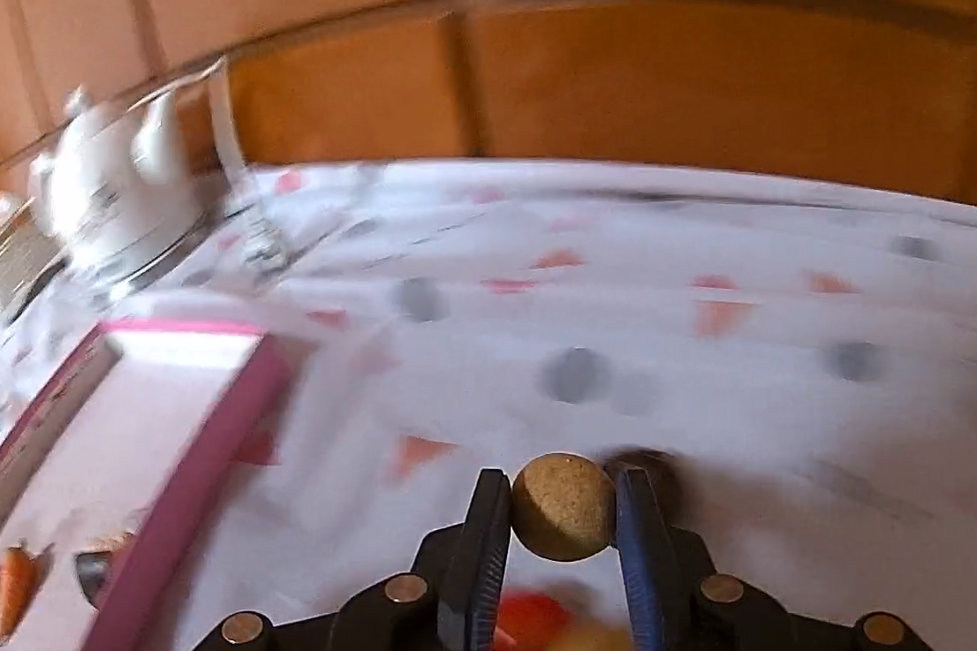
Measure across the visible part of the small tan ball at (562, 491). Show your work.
Physical size ≈ 2.4 cm
Opposite edges: (562, 453), (562, 561)
Size in the image = 561 - 453 = 108 px
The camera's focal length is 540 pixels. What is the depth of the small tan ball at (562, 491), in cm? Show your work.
Distance from the camera = focal length * physical size / size in the image = 540 * 2.4 / 108 = 12.0 cm
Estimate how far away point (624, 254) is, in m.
0.32
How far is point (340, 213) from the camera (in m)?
0.41
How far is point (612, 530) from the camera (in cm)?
11.3
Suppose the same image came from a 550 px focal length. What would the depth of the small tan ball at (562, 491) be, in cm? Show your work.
Distance from the camera = focal length * physical size / size in the image = 550 * 2.4 / 108 = 12.2 cm
